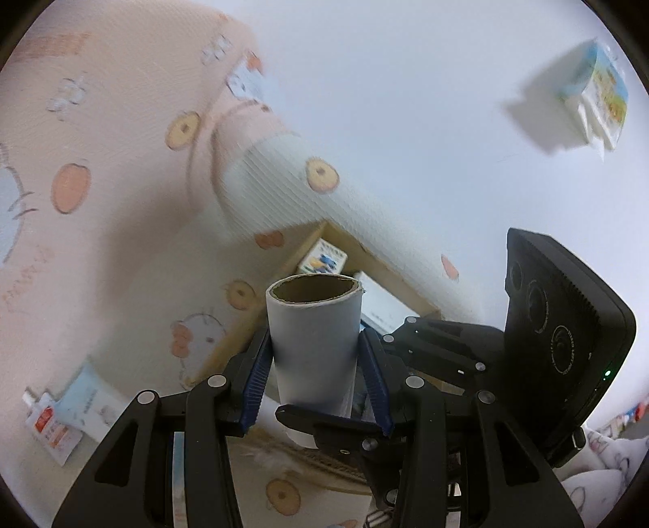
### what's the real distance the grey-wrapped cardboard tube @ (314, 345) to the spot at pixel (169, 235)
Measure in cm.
39.0 centimetres.

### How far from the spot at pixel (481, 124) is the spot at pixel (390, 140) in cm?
18.1 centimetres.

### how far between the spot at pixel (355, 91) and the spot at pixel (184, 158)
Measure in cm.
31.2 centimetres.

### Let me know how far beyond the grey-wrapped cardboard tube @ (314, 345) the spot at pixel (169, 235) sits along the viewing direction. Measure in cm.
27.2 centimetres.

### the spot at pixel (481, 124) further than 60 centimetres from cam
No.

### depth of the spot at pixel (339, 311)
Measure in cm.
10.4 centimetres.

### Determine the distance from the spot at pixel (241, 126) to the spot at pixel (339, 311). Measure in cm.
35.8 centimetres.

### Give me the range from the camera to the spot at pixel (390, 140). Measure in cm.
37.1 centimetres.

